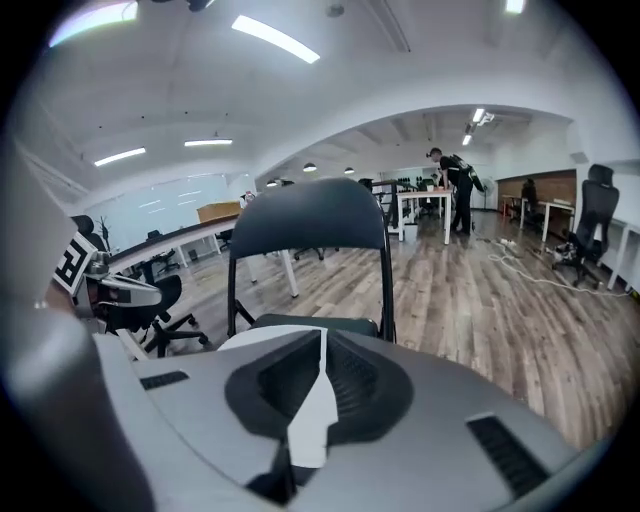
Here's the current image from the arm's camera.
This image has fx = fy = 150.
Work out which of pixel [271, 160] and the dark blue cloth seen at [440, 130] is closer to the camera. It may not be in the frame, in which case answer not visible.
not visible
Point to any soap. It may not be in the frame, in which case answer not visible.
not visible
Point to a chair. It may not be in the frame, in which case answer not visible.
[311, 216]
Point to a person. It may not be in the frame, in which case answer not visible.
[456, 181]
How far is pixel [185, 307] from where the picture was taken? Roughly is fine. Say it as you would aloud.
One hundred twenty-nine centimetres
